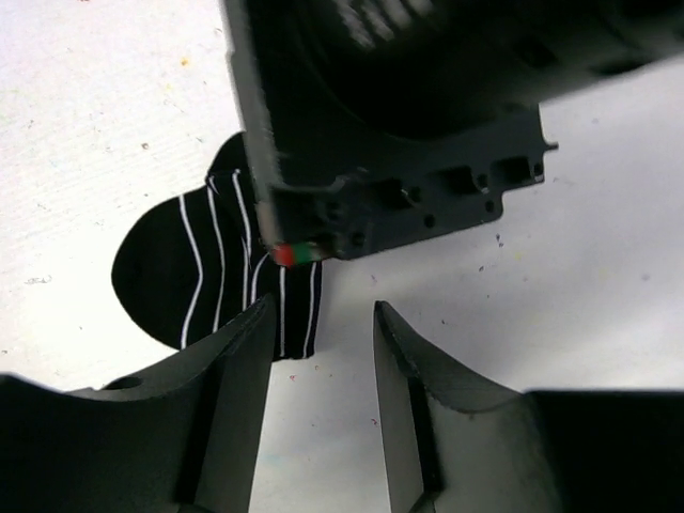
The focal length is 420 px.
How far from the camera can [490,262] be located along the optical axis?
0.649 feet

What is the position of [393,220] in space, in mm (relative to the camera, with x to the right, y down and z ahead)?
(12, -9, 94)

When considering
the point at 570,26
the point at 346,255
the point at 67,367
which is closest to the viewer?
the point at 570,26

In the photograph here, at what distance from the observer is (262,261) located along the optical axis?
189mm

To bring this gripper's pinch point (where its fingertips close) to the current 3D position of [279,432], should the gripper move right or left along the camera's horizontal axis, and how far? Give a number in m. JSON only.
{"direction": "left", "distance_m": 0.022}

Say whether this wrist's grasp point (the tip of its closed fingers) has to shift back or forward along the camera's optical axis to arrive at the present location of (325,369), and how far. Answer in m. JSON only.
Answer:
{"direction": "forward", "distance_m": 0.043}

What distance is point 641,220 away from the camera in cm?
20.3

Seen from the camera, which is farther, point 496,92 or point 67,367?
point 67,367

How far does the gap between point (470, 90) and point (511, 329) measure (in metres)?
0.157

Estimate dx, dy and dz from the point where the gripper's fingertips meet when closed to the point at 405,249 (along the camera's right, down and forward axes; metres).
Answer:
(0.036, -0.022, 0.047)

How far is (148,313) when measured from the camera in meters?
0.188

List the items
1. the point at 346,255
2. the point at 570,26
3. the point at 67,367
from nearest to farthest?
1. the point at 570,26
2. the point at 346,255
3. the point at 67,367

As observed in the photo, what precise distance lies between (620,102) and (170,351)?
0.810ft

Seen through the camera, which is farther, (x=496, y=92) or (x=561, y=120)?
(x=561, y=120)

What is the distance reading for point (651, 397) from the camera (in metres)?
0.032

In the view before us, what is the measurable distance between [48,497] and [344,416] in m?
0.162

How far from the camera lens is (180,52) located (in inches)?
7.66

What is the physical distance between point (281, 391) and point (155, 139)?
130 millimetres

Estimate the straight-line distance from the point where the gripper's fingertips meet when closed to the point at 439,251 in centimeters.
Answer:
7.4

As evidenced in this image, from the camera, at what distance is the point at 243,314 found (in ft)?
0.402

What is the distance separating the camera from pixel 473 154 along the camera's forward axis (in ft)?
0.326

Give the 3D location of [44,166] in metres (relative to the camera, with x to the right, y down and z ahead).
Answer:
(-0.135, -0.043, 0.189)

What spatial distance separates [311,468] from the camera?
190mm

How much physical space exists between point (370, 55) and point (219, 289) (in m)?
0.143

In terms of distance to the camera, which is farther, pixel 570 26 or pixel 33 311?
pixel 33 311

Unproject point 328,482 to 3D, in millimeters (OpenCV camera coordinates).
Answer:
(-5, 102, 190)
